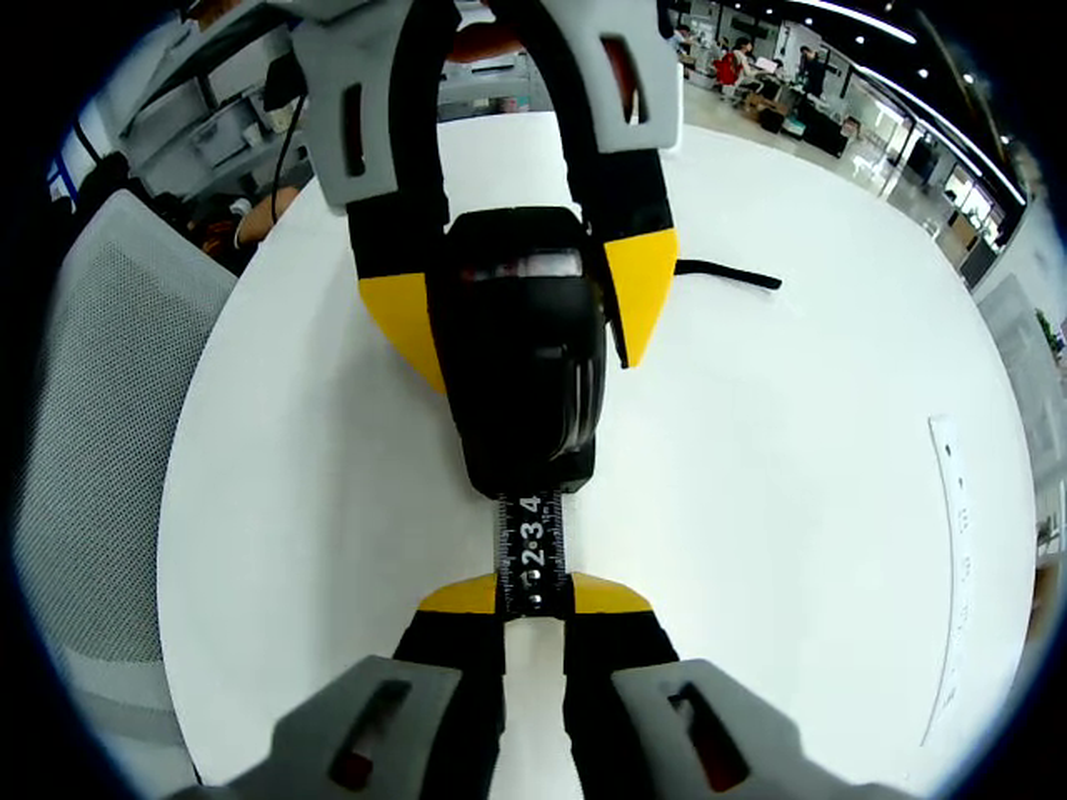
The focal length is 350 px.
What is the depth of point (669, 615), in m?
0.113
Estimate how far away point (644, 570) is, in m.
0.121
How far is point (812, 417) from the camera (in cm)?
14.3
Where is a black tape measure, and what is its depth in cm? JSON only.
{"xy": [530, 567], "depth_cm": 11.2}
